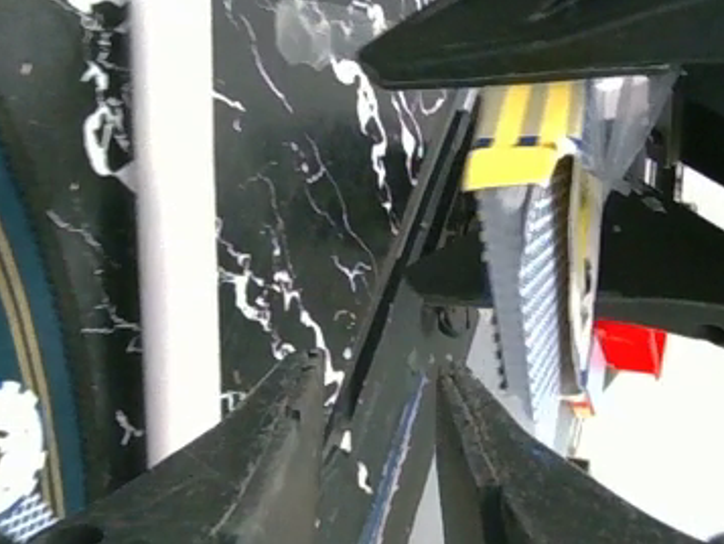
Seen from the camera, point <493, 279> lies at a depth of 16.0 centimeters.
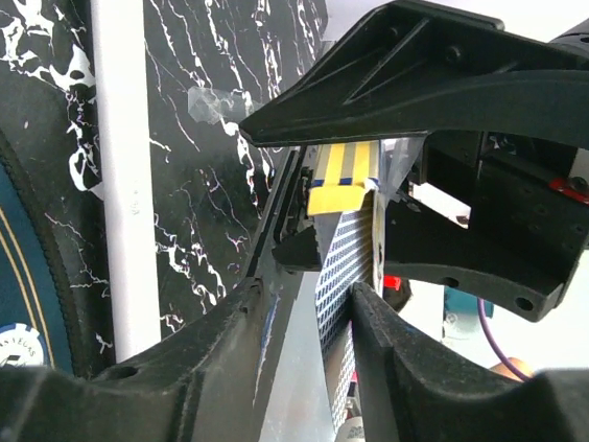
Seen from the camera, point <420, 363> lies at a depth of 7.6 centimeters.
